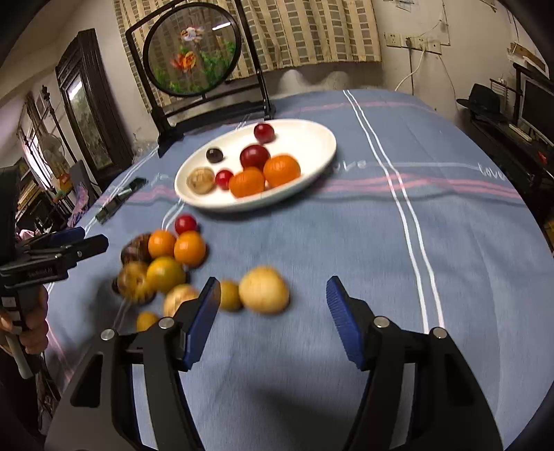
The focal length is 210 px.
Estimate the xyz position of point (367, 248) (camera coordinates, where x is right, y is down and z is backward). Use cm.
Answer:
(8.4, 2.0, -17.9)

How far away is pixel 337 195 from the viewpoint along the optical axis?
23.6cm

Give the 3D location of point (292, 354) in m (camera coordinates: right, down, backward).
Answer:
(0.013, 0.092, -0.133)

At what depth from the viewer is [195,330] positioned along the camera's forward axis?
73 millimetres

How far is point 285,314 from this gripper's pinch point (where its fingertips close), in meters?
0.044

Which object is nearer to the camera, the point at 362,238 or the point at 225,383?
the point at 225,383

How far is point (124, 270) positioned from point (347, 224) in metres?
0.239

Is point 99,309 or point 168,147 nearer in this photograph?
point 99,309

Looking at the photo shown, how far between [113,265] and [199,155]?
0.246 m

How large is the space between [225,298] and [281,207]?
0.413 feet

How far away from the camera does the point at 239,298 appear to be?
0.161 metres

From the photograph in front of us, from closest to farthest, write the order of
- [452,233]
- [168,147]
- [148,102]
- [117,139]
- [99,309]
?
[452,233], [99,309], [168,147], [148,102], [117,139]

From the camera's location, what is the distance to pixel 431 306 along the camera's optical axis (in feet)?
0.407

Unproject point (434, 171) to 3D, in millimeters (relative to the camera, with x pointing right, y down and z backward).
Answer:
(209, -72, -214)

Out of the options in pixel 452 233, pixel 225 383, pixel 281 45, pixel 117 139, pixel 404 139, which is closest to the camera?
pixel 225 383

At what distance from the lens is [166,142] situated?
0.569 metres

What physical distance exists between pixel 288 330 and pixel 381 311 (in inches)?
2.86

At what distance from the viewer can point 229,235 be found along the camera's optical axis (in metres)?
0.237

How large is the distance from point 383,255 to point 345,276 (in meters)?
0.041

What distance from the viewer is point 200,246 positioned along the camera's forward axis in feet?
0.691

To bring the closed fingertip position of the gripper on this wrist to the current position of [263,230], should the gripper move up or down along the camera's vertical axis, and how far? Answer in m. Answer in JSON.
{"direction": "up", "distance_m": 0.032}

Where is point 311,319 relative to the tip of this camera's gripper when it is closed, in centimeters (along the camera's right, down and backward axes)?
(2.7, 3.4, -2.1)

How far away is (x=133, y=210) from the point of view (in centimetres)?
35.0

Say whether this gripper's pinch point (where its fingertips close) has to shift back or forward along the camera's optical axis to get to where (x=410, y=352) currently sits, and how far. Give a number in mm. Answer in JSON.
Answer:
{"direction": "back", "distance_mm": 70}

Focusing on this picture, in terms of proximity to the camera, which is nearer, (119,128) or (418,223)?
(418,223)

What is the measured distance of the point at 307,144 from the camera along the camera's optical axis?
326 mm

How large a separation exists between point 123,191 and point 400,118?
647mm
